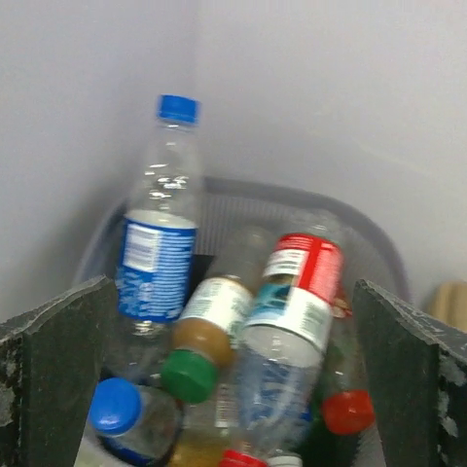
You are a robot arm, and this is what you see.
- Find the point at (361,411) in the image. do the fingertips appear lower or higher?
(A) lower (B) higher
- B
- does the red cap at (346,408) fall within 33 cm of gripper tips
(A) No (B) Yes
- B
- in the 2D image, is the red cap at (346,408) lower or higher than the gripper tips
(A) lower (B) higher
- A
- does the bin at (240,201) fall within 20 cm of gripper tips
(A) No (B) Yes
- A
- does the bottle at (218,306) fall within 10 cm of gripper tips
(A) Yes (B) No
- B
